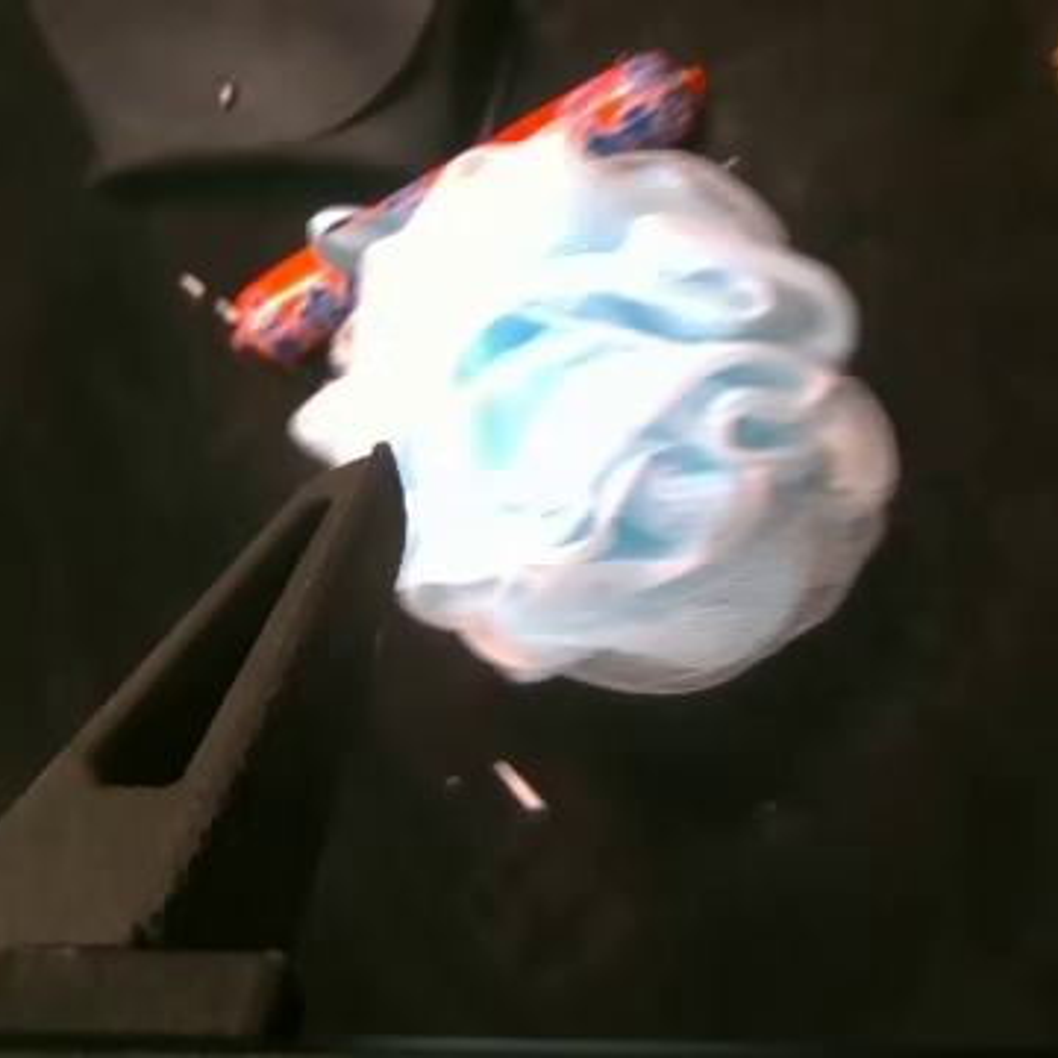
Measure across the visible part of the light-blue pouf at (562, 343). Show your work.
Actual size ~ 13.6 cm
Opposite edges: (477, 147), (711, 683)
Size in the image = sqrt((711 - 477)**2 + (683 - 147)**2) = 585 px
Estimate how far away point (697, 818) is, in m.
0.293
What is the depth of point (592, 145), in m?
0.292
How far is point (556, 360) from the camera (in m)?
0.202
